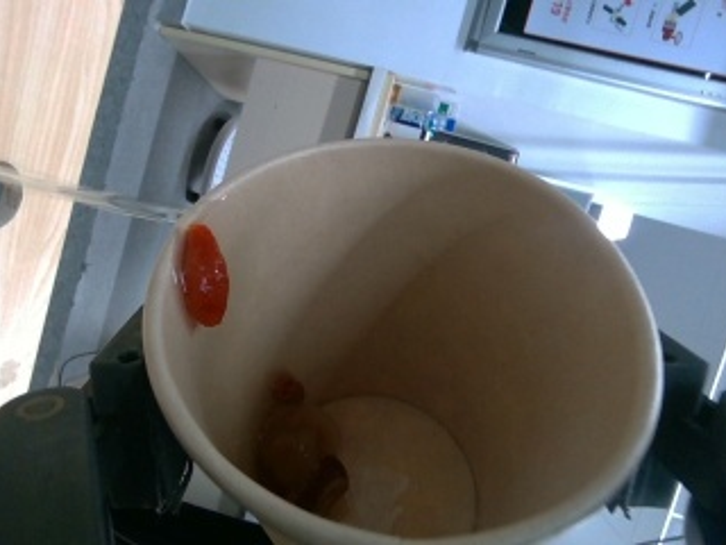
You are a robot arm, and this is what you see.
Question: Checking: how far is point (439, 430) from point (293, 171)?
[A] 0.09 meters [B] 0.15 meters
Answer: [A] 0.09 meters

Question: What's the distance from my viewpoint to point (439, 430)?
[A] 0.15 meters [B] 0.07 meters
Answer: [A] 0.15 meters

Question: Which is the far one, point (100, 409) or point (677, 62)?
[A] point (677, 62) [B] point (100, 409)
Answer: [A] point (677, 62)

